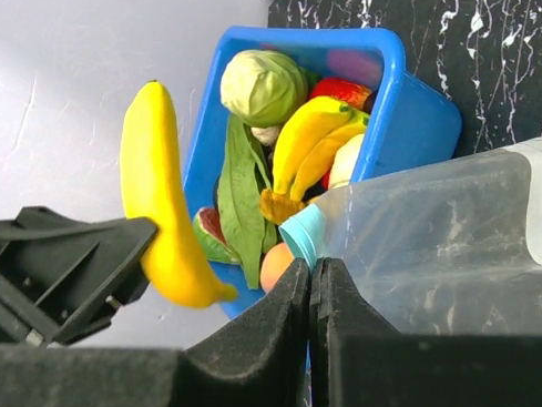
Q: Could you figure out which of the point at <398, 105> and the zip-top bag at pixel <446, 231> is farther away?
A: point at <398, 105>
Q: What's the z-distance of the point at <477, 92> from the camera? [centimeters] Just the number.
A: 42.7
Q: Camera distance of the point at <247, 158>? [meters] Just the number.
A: 0.612
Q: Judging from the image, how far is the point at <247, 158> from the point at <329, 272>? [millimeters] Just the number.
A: 490
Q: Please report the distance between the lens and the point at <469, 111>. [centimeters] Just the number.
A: 43.3
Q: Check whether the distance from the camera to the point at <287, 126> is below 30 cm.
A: no
